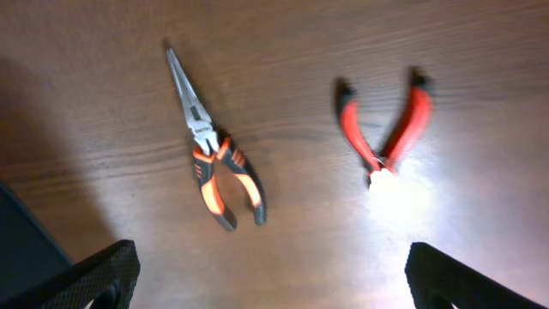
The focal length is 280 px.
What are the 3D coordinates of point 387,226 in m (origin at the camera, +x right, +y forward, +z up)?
(0.119, 0.286, -0.075)

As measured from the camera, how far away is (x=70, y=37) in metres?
0.20

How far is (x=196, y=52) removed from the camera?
200 millimetres

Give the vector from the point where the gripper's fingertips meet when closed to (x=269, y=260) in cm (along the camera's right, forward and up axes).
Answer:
(-0.2, 21.5, -8.4)

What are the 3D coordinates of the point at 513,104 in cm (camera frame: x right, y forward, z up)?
(19.4, 22.2, 4.0)

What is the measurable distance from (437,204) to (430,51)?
0.497 ft

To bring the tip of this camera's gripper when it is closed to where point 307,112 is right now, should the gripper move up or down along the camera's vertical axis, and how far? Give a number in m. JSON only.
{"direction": "up", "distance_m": 0.067}

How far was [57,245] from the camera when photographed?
29.4 centimetres

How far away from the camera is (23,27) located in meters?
0.19

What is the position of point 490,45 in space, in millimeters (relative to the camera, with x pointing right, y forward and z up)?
(158, 199, 78)

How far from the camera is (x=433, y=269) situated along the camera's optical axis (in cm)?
8.0

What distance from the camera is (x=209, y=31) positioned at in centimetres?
19.3

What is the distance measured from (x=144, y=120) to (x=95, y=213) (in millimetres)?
122

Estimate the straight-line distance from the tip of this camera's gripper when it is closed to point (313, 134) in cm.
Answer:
15.1

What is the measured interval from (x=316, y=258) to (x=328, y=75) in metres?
0.20

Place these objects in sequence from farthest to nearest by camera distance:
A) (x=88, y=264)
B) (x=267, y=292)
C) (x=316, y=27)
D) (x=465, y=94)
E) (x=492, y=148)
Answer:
(x=267, y=292), (x=492, y=148), (x=465, y=94), (x=316, y=27), (x=88, y=264)

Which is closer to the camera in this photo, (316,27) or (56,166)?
(316,27)

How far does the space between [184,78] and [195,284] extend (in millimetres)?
249

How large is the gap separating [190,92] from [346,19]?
0.395 ft

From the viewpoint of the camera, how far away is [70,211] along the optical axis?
273mm

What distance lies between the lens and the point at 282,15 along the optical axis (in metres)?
0.19

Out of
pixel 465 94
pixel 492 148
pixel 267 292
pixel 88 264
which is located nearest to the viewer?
pixel 88 264

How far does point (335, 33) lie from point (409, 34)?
0.172 ft

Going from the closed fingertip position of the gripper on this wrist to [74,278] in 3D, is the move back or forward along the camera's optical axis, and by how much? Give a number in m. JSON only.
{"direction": "back", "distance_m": 0.028}

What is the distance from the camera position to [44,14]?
7.39 inches

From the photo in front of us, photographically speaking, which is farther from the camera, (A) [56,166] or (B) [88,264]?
(A) [56,166]
